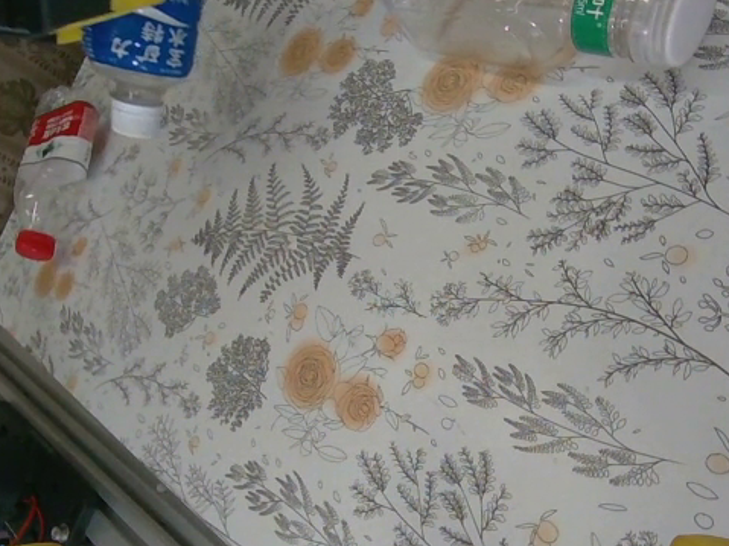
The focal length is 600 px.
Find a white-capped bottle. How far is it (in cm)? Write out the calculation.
Position in the image: (490, 20)
Edge pixels: (402, 23), (708, 23)
Size in the image = 708 - 402 = 306 px
Real size ≈ 16.0 cm
Depth = focal length × real size / size in the image = 600 × 16.0 / 306 = 31.4 cm
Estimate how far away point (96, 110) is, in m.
0.607
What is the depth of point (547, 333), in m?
0.280
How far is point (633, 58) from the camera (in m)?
0.265
